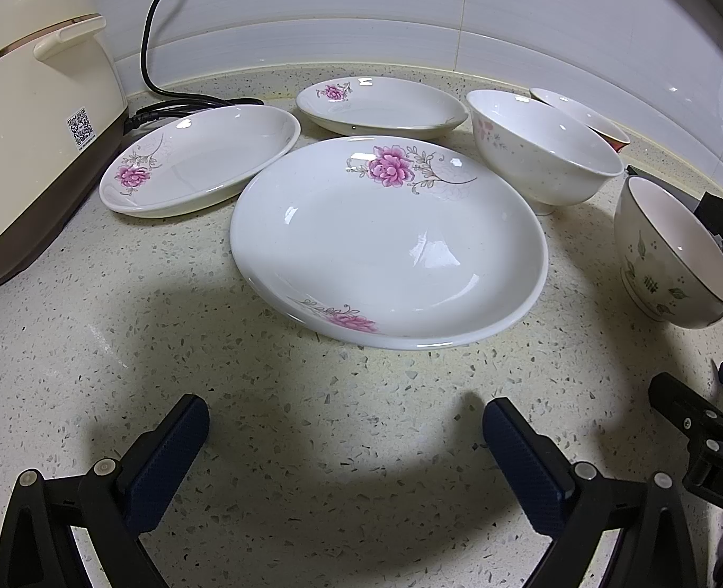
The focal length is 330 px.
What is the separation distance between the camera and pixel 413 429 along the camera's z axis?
11.0 centimetres

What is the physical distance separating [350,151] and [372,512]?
0.19m

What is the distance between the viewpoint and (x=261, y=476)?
96 mm

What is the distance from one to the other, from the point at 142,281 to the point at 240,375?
8.3 cm

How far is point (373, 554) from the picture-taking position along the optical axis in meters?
0.08

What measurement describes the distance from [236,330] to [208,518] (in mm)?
78

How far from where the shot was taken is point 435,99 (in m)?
0.27

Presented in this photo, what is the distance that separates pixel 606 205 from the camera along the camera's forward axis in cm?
21.8

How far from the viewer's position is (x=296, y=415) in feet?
0.36

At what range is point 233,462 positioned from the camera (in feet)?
0.32

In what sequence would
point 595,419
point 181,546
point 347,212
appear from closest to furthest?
point 181,546, point 595,419, point 347,212

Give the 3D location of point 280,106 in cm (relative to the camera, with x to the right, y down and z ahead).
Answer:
(-8.2, -19.6, 29.3)

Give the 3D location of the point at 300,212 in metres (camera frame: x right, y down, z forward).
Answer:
(-0.033, -0.044, 0.171)

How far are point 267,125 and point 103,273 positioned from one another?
0.541 feet

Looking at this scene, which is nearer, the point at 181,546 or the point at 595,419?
the point at 181,546

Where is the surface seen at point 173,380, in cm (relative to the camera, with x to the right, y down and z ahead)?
(-7.7, 3.5, 11.5)

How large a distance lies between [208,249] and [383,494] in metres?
0.14

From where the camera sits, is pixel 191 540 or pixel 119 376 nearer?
pixel 191 540

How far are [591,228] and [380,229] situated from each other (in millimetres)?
163

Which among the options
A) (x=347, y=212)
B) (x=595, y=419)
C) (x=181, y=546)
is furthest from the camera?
(x=347, y=212)

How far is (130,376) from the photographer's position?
113 millimetres

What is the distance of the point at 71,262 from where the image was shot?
0.15m

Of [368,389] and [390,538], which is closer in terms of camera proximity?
[390,538]
